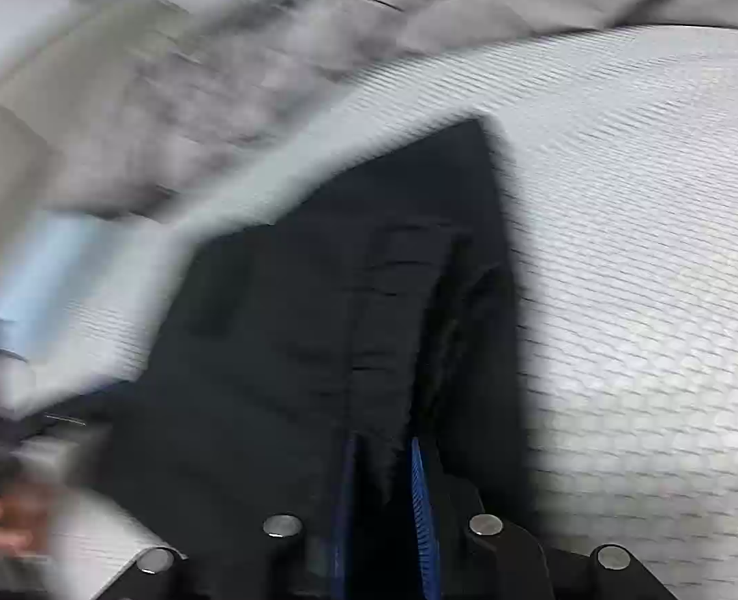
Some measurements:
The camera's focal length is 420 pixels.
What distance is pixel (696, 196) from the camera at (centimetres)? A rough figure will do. 14 cm
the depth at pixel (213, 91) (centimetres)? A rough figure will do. 63 cm
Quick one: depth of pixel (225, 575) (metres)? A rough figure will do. 0.06 m
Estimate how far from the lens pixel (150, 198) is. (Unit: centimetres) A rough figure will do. 64 cm
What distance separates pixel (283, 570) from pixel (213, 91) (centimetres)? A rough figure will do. 74 cm
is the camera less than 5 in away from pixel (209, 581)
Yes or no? Yes
